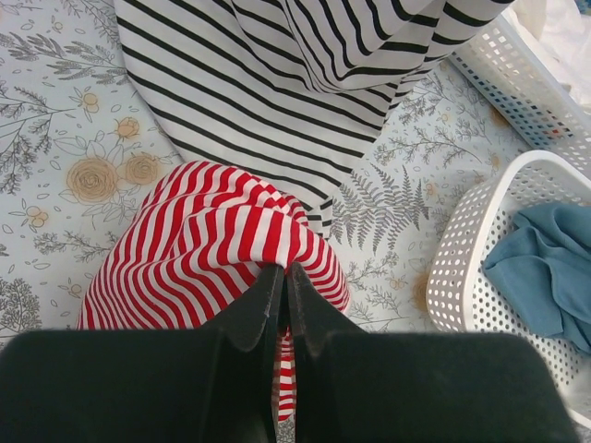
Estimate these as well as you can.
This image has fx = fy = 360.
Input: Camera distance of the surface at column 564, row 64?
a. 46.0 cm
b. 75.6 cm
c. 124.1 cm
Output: a. 46.0 cm
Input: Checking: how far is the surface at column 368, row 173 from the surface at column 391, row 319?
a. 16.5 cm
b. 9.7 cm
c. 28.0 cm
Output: a. 16.5 cm
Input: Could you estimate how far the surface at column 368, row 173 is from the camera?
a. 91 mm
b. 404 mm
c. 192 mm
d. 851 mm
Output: b. 404 mm
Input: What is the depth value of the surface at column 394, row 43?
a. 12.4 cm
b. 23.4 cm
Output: b. 23.4 cm
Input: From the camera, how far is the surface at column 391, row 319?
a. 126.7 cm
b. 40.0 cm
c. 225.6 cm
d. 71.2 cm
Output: b. 40.0 cm
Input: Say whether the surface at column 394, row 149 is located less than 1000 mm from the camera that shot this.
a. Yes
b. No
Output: a. Yes
